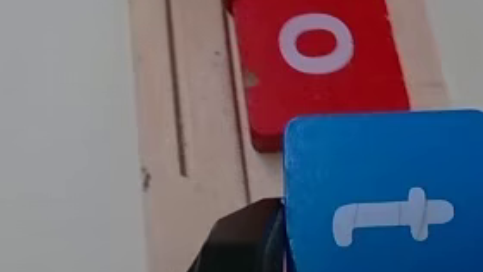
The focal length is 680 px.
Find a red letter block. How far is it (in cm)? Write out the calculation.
Pixel: (318, 50)
Endpoints: (244, 76), (396, 54)
Apparent size = sqrt((396 - 244)^2 + (76 - 54)^2) = 154 px
Actual size: about 2.8 cm
Depth = focal length * actual size / apparent size = 680 * 2.8 / 154 = 12.4 cm
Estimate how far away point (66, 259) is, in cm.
11.7
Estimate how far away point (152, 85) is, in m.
0.129
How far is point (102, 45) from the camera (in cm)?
13.2
